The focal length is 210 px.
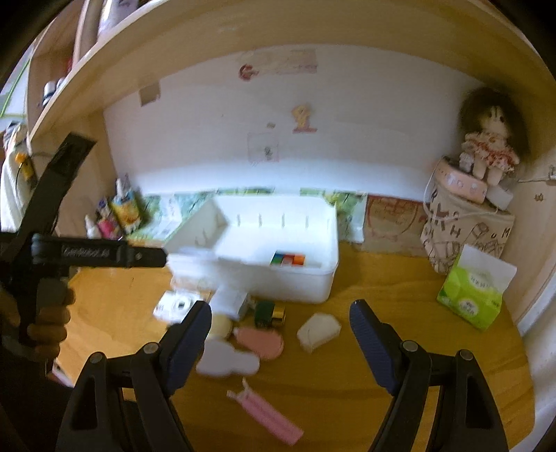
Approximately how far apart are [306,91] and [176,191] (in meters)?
0.434

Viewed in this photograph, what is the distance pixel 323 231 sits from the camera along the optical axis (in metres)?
0.510

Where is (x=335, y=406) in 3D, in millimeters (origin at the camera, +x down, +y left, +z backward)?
(200, -67, -205)

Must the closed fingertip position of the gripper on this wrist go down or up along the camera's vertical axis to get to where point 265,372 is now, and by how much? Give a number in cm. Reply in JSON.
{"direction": "down", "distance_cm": 13.5}

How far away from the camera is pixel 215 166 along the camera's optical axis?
0.486 metres

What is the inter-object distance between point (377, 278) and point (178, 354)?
383 millimetres

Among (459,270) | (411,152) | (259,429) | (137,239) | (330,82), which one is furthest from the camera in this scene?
(137,239)

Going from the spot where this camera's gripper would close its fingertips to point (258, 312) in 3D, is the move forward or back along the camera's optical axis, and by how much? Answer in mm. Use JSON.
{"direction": "forward", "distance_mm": 167}

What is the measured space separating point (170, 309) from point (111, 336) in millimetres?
153

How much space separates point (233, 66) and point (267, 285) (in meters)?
0.453

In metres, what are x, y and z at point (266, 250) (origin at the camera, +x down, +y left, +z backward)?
(0.011, 0.032, -0.466)

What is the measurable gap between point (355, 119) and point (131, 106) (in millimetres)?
598

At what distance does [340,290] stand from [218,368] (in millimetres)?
240

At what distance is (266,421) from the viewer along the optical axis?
181mm

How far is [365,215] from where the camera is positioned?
1.577 feet

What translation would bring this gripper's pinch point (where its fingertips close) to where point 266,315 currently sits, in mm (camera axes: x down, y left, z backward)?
(62, 22, -162)

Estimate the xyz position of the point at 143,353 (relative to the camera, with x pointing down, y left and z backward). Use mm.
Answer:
(41, 53, -62)

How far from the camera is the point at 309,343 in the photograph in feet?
0.864

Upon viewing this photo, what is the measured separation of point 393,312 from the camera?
1.027 ft

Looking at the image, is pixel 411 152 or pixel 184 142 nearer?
pixel 411 152

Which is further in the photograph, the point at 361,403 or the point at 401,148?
the point at 401,148

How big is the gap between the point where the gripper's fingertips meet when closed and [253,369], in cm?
17.3

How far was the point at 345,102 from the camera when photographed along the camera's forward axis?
344 mm

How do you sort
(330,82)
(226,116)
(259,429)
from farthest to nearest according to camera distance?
(226,116) → (330,82) → (259,429)

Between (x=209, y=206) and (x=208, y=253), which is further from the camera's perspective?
(x=209, y=206)

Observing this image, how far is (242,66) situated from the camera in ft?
1.078

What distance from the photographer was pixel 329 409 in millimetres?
204
